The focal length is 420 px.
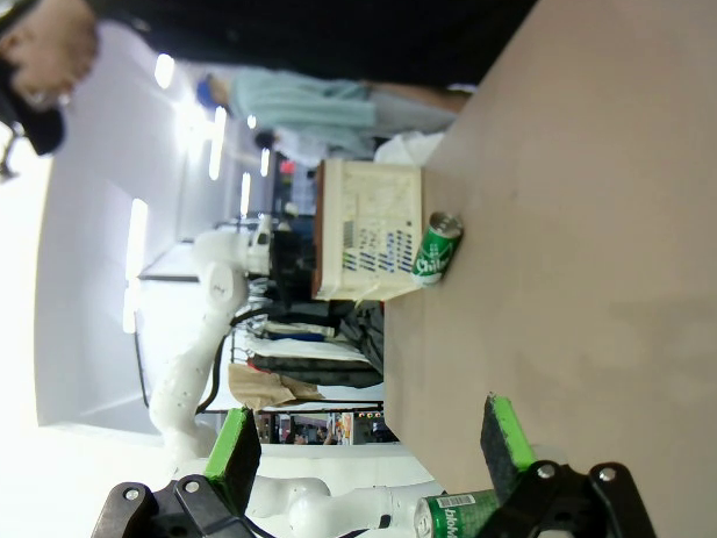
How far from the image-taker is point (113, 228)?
2.707 meters

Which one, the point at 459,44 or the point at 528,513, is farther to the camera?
the point at 459,44

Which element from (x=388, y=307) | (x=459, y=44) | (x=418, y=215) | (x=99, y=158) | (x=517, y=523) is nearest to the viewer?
(x=517, y=523)

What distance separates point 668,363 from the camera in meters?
0.222

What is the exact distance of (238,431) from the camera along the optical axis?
125 millimetres

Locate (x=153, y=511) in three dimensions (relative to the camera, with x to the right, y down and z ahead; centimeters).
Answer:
(-5.3, 6.2, 8.8)

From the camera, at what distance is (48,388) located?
1914 mm

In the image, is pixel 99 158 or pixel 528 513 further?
pixel 99 158

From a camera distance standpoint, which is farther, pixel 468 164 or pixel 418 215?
pixel 418 215

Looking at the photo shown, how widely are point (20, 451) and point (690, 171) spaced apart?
8.415 feet

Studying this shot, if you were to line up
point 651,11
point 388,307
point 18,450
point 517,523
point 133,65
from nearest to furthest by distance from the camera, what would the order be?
1. point 517,523
2. point 651,11
3. point 388,307
4. point 18,450
5. point 133,65

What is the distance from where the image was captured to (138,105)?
2966 mm

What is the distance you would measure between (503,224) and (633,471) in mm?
324

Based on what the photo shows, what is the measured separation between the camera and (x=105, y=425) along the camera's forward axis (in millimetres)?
2329

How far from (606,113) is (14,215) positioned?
2540 millimetres

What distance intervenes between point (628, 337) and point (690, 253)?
3.29 inches

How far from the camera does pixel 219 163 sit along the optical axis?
4653 mm

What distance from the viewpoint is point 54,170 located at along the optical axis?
205.3 centimetres

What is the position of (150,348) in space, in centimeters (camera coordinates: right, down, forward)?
(-129.5, 48.7, 239.3)

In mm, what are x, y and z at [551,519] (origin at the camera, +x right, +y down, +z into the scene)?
(49, 63, 86)

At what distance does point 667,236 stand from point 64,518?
2.374 meters

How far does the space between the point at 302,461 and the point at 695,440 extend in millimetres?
2026

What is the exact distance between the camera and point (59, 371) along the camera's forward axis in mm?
2033
